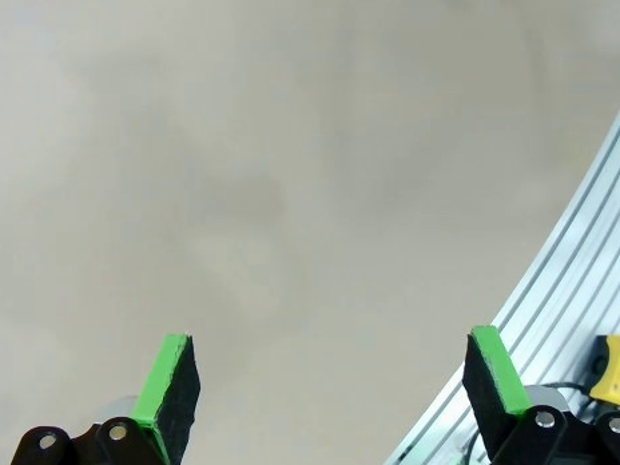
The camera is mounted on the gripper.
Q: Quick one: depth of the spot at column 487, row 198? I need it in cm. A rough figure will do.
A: around 38 cm
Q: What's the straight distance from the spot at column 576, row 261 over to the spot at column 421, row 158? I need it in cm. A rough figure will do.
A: around 30 cm
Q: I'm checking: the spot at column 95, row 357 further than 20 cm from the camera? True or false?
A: true
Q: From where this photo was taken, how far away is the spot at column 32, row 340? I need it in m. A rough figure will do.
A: around 0.35 m
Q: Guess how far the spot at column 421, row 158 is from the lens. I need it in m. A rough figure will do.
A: around 0.37 m
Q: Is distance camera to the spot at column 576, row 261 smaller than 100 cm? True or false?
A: true
